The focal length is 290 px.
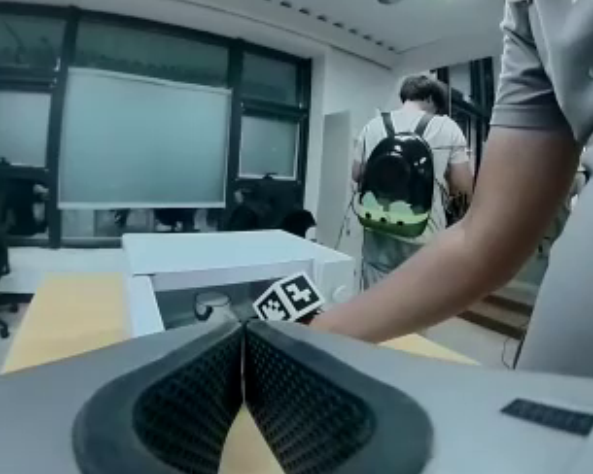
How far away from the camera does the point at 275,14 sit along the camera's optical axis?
2496 mm

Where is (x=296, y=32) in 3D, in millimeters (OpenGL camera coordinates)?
(72, 2211, -2720)

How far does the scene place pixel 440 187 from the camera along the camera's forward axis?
4.468 feet

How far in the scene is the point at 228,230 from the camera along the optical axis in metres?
1.470

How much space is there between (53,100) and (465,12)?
13.780ft

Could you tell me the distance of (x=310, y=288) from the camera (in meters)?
0.466

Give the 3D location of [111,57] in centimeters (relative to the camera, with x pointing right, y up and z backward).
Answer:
(-175.1, 170.1, -211.2)

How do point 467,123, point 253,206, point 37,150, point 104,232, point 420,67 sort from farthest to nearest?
point 467,123 > point 420,67 > point 104,232 > point 37,150 > point 253,206

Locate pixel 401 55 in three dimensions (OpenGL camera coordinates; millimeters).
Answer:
(1561, 2451, -3575)

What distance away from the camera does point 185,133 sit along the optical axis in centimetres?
271.4

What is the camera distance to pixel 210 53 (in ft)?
8.782

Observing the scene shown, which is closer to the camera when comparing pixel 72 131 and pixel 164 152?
pixel 72 131

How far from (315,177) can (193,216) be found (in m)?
1.477

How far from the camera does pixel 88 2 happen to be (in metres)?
1.669

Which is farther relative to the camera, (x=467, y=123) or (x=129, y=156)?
(x=467, y=123)

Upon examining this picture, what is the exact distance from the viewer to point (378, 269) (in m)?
1.584

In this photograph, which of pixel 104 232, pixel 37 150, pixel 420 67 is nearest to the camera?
pixel 37 150

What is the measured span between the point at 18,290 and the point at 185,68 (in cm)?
262.2

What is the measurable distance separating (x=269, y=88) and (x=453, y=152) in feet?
8.427

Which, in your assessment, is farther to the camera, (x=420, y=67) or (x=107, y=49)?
(x=420, y=67)

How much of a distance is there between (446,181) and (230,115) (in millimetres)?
2356

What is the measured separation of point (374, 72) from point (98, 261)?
400.4 centimetres

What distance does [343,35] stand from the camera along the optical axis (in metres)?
3.051
